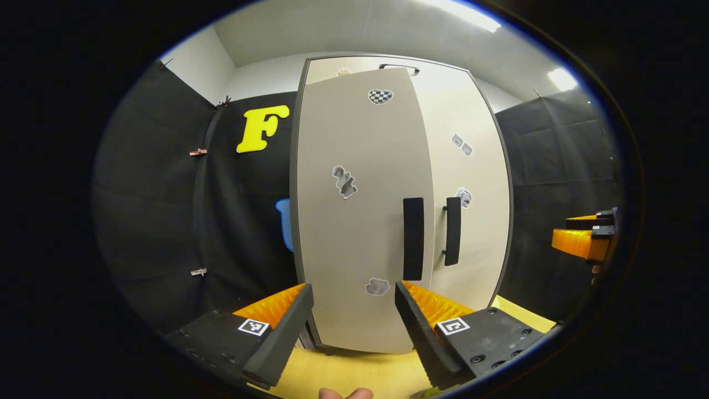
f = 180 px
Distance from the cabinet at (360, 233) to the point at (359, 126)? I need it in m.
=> Approximately 0.206 m.
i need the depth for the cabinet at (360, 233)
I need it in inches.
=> Approximately 11.1 in.
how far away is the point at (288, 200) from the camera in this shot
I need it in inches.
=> Approximately 32.1 in.
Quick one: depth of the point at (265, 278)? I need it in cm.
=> Approximately 76.8 cm.
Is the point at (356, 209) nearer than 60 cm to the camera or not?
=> Yes.
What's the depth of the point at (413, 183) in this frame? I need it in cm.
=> Approximately 24.5 cm.
